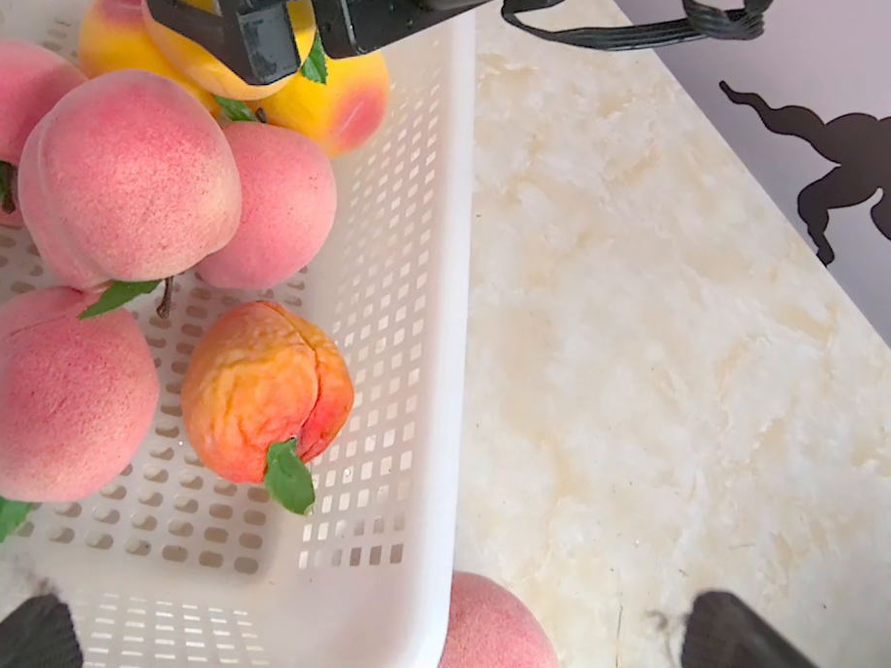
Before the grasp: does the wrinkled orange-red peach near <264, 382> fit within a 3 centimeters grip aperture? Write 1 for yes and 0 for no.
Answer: 0
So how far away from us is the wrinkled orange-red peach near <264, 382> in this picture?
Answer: 25.8 centimeters or so.
